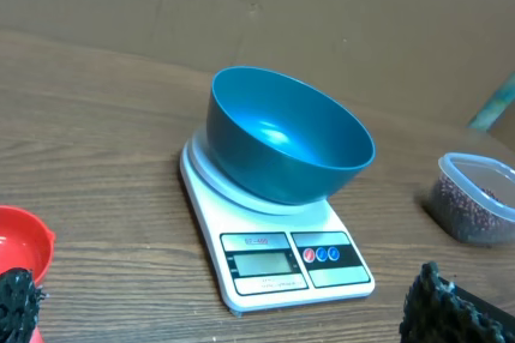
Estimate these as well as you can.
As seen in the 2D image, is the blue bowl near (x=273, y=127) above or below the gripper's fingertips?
above
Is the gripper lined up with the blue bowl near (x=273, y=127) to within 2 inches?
no
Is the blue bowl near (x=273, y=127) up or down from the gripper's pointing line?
down
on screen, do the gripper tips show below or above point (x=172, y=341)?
above
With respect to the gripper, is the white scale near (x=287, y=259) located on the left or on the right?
right
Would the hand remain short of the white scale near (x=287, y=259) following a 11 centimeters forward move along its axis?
yes
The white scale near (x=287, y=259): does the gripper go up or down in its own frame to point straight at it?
down
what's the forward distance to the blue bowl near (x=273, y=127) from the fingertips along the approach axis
about 349 millimeters
